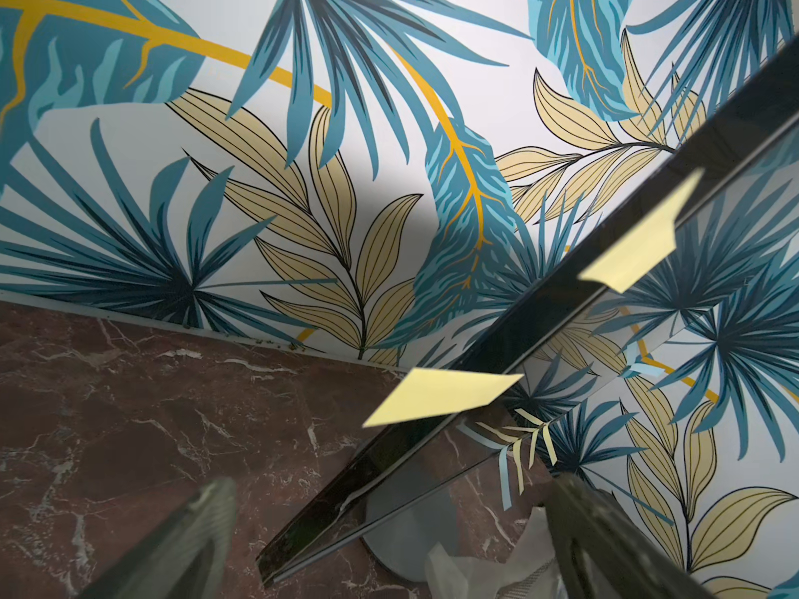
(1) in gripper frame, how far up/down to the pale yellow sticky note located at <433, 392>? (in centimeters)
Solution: up 2.8 cm
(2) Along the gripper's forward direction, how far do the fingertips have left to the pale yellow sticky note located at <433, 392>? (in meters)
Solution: 0.006 m
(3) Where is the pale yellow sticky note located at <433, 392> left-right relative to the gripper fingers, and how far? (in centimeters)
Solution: right 1.1 cm
